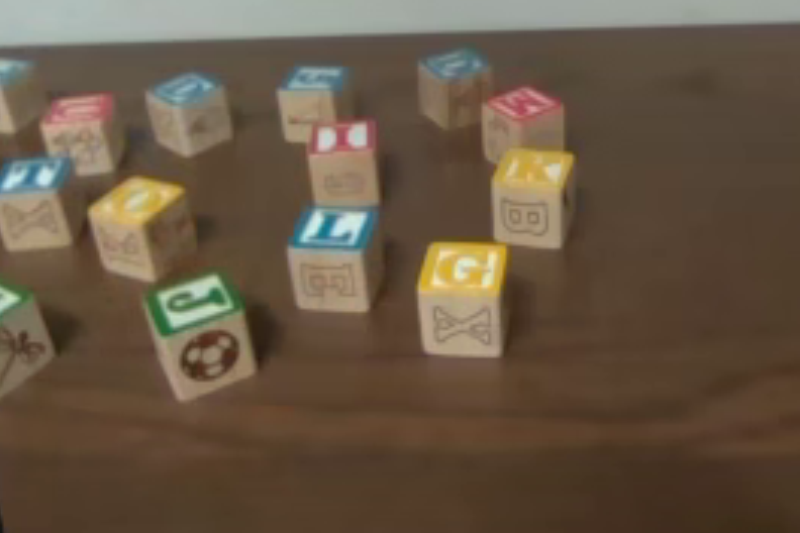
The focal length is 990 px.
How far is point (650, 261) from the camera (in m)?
0.405
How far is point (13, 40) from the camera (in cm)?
64.1
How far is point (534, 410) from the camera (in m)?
0.335
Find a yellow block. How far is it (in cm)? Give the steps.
Position in the image: (465, 268)
Opposite edges: (425, 268), (504, 268)
Size in the image = 504 − 425 = 79 px
Physical size ≈ 2.9 cm
Depth = focal length × physical size / size in the image = 990 × 2.9 / 79 = 36.3 cm
